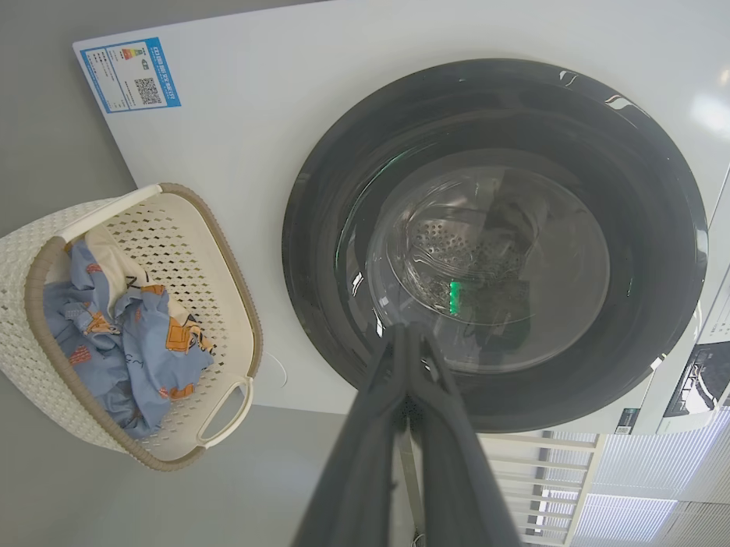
1. depth check: the point at (585, 338) vs the point at (687, 68), which is farther
point at (585, 338)
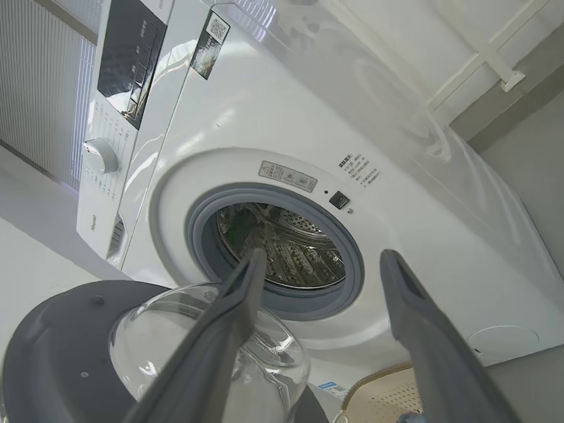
2. depth check: the point at (152, 259) vs the point at (454, 292), which is farther
point at (152, 259)
